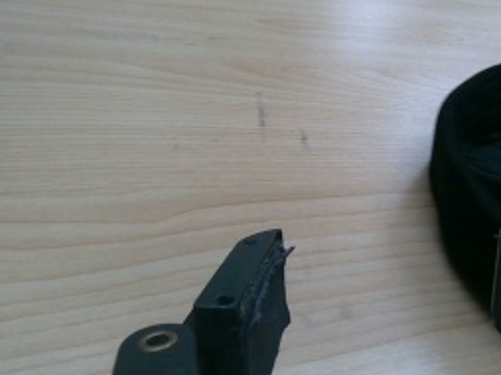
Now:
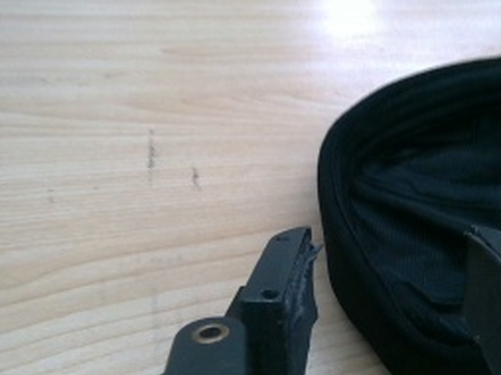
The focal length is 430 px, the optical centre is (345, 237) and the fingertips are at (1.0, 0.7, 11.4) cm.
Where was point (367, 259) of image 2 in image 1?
[477, 227]
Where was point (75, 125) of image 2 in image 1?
[189, 81]
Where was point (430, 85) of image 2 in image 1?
out of view
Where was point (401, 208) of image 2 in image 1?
[498, 184]
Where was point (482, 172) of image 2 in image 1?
out of view
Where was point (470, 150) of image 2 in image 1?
out of view
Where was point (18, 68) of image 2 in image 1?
[130, 24]
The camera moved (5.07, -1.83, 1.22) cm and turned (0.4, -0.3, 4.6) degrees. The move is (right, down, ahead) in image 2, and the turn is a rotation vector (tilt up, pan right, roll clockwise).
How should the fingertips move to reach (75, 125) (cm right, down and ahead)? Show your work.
In image 1: (189, 81)
Lens distortion: small
With the camera's turn undone = (189, 81) rotated by (-0.4, 0.3, -4.6) degrees = (180, 98)
Parallax in x = 180 - 75 = 105 px
Pixels from centre = 180 - 345 = -165 px
Depth = (focal length * move right - pixels from centre * move ahead) / parallax = (430 * 5.07 - (-165) * 1.22) / 105 = (2180.1 - (-201.3)) / 105 = 2381.4 / 105 = 22.7 cm
Right of the camera ≈ -14.4 cm
Down from the camera ≈ -6.0 cm
From the fingertips = (right, down, depth) - fingertips = (-14.4, -6.0, 22.7) - (1.0, 0.7, 11.4) = (-15.4, -6.7, 11.3) cm
Would the fingertips close on that exact spot? no
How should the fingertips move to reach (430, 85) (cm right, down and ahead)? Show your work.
In image 1: out of view, so can't triangulate
Depth ≈ 22.6 cm
Right of the camera = (x - centre x) * depth / focal length = (430 - 345) * 22.6 / 430 = 4.5 cm
Down from the camera = (y - centre y) * depth / focal length = (85 - 237) * 22.6 / 430 = -8.0 cm
From the fingertips = (right, down, depth) - fingertips = (4.5, -8.0, 22.6) - (1.0, 0.7, 11.4) = (3.5, -8.7, 11.2) cm
Would the fingertips close on that exact spot? no
